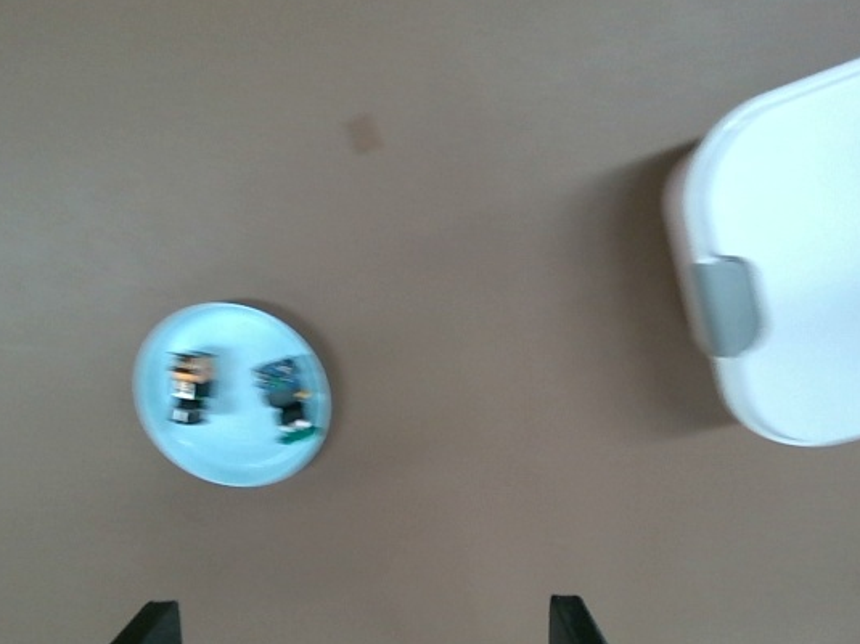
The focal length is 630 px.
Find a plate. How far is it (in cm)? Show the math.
Position in the image: (230, 455)
Edge pixels: (134, 395), (330, 395)
Size in the image = 330 - 134 = 196 px
True size ≈ 19.1 cm
Depth = focal length · true size / size in the image = 630 · 19.1 / 196 = 61.4 cm
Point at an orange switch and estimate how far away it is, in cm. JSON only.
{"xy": [190, 386], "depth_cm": 58.1}
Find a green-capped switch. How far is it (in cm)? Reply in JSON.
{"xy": [288, 397], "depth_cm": 57.4}
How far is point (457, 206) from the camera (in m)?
0.540
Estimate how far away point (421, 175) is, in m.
0.535
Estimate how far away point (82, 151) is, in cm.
55.3
